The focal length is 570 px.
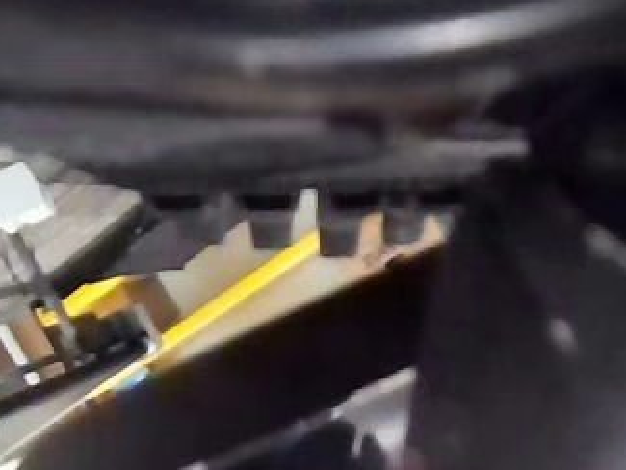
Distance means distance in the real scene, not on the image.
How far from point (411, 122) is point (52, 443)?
73 millimetres

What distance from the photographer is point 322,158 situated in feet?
0.208

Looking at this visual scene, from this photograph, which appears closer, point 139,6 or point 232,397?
point 139,6

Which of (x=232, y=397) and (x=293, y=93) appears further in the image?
(x=232, y=397)

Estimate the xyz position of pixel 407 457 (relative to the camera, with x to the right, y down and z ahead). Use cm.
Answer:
(1.2, 2.8, 7.0)

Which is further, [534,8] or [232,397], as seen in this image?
[232,397]

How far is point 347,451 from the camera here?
9.8 centimetres

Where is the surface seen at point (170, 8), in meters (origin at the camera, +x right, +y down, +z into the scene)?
(-0.012, -0.018, 0.048)

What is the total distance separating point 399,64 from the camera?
0.051m

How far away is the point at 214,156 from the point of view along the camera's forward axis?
63mm

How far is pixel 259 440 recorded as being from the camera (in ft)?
0.261

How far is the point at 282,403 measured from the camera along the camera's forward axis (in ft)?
0.264

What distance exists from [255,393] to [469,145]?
4.6cm

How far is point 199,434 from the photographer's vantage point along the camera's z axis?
0.266ft

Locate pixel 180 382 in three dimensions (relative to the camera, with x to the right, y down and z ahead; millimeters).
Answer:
(-20, 22, 84)

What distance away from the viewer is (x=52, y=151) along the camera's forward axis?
0.202ft

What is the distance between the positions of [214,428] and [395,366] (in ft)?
0.092

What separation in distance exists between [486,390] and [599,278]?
1.7 centimetres

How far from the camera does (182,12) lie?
1.91 inches

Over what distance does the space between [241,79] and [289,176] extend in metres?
0.019
